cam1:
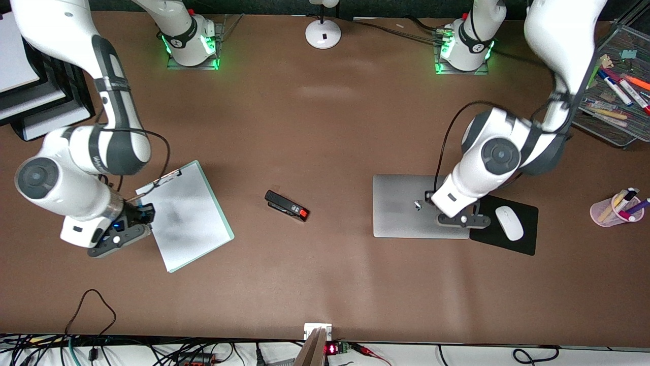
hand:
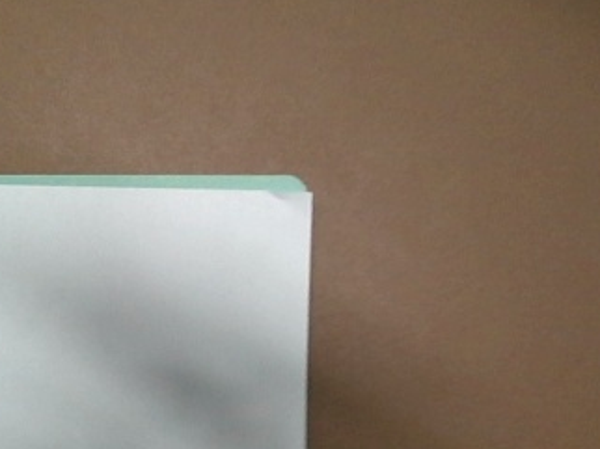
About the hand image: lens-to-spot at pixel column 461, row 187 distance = 33.3 centimeters
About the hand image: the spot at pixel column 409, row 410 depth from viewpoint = 32.7 centimeters
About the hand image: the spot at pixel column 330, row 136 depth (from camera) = 32.6 centimeters
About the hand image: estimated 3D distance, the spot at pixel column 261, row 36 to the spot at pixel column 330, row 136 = 5.3 centimeters
